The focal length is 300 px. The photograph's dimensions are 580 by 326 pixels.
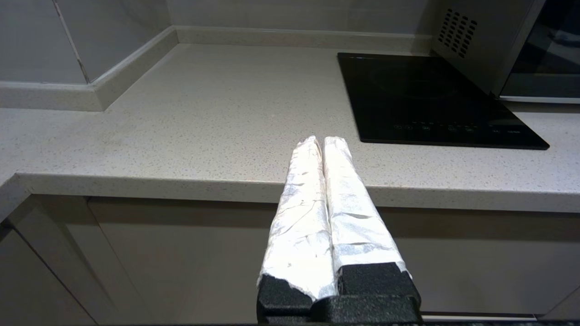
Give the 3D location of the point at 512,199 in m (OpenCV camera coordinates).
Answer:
(0.311, 0.051, 0.413)

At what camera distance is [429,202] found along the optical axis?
0.420 meters

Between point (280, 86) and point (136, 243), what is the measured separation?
0.420 metres

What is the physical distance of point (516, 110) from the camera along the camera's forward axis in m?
0.582

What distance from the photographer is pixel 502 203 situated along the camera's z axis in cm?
41.9

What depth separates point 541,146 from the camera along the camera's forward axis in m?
0.480

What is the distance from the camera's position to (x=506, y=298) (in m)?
0.627

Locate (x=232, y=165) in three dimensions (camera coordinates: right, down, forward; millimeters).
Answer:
(-83, 3, 432)

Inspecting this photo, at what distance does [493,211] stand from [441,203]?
116 mm

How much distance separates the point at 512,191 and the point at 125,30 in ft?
2.494

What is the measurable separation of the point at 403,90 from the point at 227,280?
540 millimetres

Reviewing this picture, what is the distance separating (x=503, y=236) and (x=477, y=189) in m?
0.167

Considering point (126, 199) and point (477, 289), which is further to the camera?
point (477, 289)

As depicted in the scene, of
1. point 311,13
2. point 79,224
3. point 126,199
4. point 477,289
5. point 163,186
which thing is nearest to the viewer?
point 163,186

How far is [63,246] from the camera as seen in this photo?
0.557m

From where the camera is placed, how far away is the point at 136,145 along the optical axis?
1.534 feet

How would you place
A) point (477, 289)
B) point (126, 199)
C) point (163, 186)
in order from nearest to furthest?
point (163, 186)
point (126, 199)
point (477, 289)

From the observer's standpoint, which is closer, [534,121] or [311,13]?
[534,121]

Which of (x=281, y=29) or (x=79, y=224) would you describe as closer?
(x=79, y=224)

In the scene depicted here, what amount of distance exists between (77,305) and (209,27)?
0.766 metres

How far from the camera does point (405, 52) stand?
84.7cm

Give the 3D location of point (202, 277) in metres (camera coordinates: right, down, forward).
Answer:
(-0.177, 0.231, 0.600)

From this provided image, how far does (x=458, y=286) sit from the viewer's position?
606 millimetres
